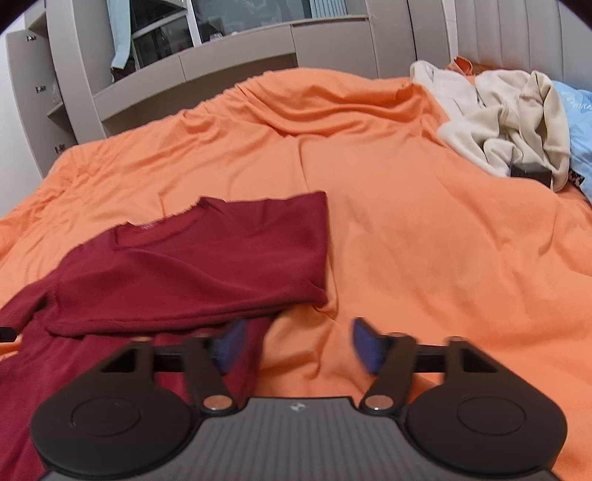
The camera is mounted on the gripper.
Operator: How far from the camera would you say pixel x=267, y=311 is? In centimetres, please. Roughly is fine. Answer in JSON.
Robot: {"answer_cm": 19}
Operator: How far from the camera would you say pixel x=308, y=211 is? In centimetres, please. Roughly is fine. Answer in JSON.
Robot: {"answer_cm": 28}
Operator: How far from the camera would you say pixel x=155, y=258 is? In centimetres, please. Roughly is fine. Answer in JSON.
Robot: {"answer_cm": 26}
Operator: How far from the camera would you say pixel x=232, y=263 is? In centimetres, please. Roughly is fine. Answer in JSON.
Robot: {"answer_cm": 25}
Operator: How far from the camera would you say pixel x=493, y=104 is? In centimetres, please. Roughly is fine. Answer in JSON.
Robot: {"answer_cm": 37}
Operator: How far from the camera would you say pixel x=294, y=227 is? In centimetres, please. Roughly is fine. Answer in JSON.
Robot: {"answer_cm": 28}
